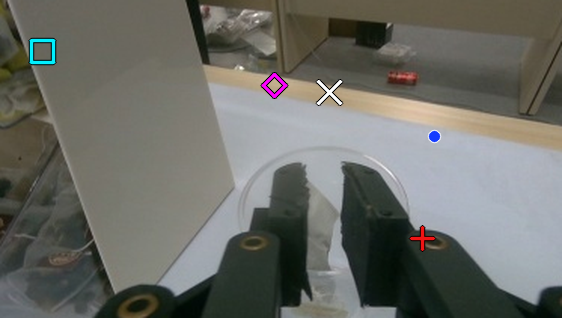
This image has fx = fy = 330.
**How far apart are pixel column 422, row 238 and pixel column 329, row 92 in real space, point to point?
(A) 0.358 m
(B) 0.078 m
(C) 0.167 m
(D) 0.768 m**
A

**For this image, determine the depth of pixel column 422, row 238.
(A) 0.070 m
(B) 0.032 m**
A

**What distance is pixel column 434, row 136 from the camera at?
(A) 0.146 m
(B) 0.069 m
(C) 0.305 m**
C

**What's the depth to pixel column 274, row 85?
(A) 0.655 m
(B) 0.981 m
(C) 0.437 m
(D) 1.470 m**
C

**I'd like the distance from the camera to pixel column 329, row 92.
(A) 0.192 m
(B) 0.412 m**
B

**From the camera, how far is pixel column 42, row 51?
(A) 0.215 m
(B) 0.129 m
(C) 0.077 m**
B

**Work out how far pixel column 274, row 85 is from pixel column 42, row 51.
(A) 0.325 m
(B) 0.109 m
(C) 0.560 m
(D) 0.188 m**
A

